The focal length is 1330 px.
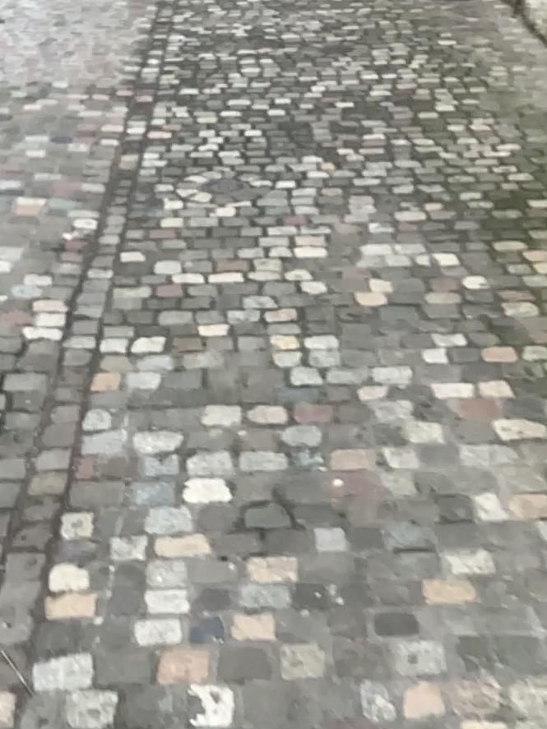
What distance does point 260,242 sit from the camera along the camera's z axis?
4.20 meters

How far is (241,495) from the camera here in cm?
288

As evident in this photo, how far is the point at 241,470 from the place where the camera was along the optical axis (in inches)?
117

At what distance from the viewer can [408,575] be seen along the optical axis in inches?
102

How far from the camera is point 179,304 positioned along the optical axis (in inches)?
149

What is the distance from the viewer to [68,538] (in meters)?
2.73

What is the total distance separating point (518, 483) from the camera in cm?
290

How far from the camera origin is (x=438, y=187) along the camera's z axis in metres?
4.68

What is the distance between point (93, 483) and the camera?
9.61ft
